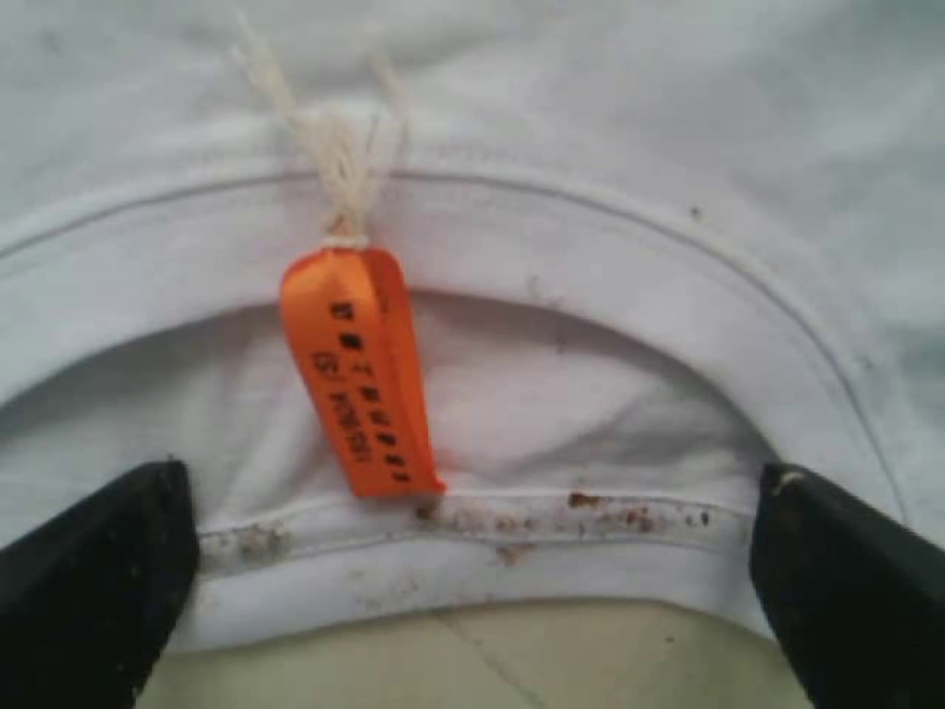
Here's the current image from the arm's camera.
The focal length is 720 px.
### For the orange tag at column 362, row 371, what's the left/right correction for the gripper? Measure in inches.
left: 0.7 inches

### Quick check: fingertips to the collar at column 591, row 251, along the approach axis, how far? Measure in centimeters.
1.3 centimeters

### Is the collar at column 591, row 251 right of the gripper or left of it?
right

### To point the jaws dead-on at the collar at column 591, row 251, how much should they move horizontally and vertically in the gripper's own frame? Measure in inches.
right: 0.7 inches and up: 1.6 inches

